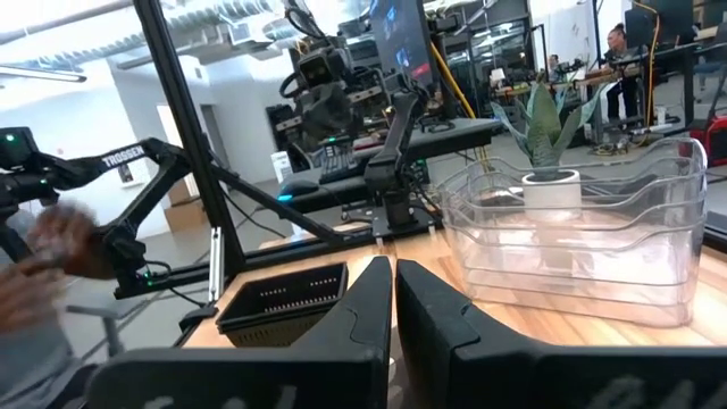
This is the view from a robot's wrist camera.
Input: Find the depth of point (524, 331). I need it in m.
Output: Close to 0.396 m.
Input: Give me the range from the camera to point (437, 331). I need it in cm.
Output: Roughly 6.6 cm from the viewpoint.
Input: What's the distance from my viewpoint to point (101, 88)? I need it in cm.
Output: About 464.0 cm.
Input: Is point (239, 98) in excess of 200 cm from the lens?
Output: yes
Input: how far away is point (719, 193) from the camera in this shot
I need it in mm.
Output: Somewhere near 2426 mm.
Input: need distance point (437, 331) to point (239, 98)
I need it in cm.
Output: 543.7 cm or so.
